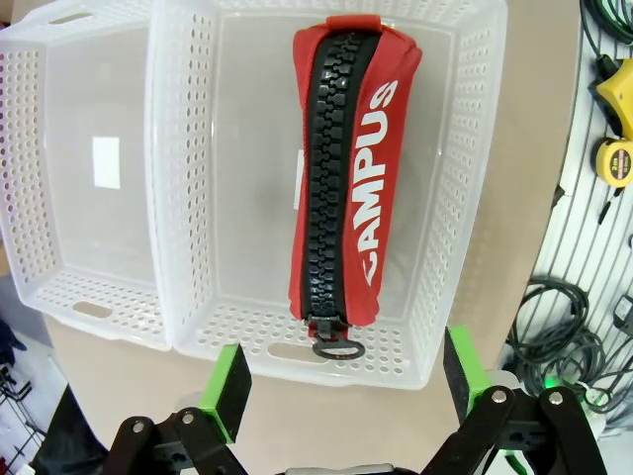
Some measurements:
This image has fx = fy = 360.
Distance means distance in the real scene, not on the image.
<question>What distance separates point <169, 142> from point <376, 398>?</question>
<answer>about 0.332 m</answer>
<question>Tell me how much more distant point <523, 50> is than point <483, 455>.</question>
<answer>about 0.155 m</answer>
<question>What's the distance from my viewpoint to point <232, 423>?</question>
<answer>about 0.112 m</answer>
<question>Give me the range from the camera to point <169, 142>.</question>
<answer>about 0.229 m</answer>
<question>Find the real distance, not the image one, between point <366, 70> and point <232, 423>.</question>
<answer>about 0.167 m</answer>
